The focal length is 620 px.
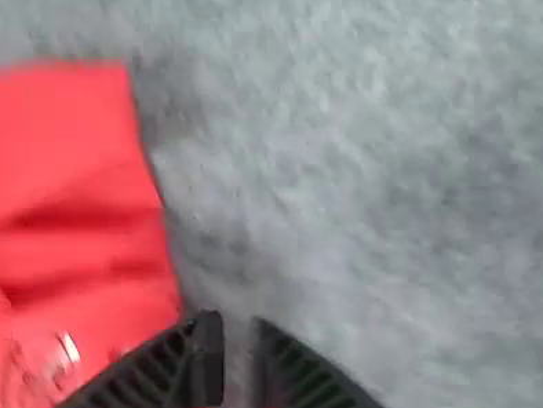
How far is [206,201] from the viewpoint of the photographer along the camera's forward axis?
20.3 cm

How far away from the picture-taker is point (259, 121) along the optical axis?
200 mm

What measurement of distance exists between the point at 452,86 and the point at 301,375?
0.126 m

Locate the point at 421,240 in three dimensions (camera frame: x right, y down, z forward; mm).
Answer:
(50, 12, 209)

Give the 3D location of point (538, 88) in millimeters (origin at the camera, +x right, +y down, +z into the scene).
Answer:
(86, -37, 204)

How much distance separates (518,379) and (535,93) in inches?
3.89

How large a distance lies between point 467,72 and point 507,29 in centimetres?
1.8

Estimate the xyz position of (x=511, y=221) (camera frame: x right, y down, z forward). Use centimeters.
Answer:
(8.1, 0.6, 21.0)

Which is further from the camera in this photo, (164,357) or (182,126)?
(182,126)

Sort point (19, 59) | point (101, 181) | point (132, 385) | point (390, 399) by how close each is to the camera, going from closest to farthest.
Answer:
point (132, 385) → point (101, 181) → point (19, 59) → point (390, 399)

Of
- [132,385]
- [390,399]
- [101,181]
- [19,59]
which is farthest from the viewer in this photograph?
[390,399]

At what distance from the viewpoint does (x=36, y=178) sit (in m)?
0.170

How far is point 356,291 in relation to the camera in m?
0.210

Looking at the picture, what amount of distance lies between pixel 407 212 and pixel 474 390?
0.227 ft

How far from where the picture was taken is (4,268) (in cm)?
16.9

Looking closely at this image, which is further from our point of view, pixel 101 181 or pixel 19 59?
pixel 19 59

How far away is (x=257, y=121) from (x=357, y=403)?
11.7 cm

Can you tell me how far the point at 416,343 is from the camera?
21.4 centimetres

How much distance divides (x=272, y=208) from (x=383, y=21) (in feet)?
0.225

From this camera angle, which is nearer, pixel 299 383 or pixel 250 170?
pixel 299 383

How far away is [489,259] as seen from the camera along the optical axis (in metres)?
0.211

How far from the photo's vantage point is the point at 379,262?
0.209 m

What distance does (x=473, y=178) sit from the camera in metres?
0.207
